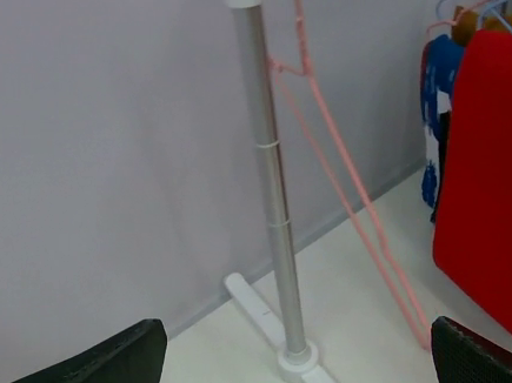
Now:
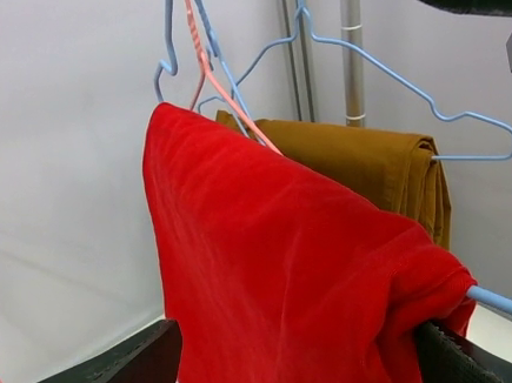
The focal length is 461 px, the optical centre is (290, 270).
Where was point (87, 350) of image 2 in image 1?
[306, 234]
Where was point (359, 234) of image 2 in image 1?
out of view
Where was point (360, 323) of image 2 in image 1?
moved
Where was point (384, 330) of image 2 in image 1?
moved
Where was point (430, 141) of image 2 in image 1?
out of view
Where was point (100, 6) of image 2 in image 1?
out of view
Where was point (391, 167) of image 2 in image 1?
out of view
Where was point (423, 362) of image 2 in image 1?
on the gripper
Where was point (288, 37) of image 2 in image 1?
out of view
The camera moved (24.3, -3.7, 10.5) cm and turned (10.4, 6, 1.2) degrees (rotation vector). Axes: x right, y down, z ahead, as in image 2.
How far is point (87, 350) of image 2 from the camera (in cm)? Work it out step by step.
Match in image 1: (306, 234)
Lens distortion: small
Corrected for the turn = (306, 234) rotated by (-10.4, -6, -1.2) degrees = (258, 318)
Shift in x = 258 - 87 = 171 px
Pixels from centre = 258 - 290 = -32 px
Depth = (focal length · move right - pixels from centre · move ahead) / shift = (461 · 24.3 - (-32) · 10.5) / 171 = (11202.3 - (-336)) / 171 = 11538.3 / 171 = 67.5 cm
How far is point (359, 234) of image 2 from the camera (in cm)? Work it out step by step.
Match in image 1: out of view, so can't triangulate
Estimated depth ≈ 14.6 cm
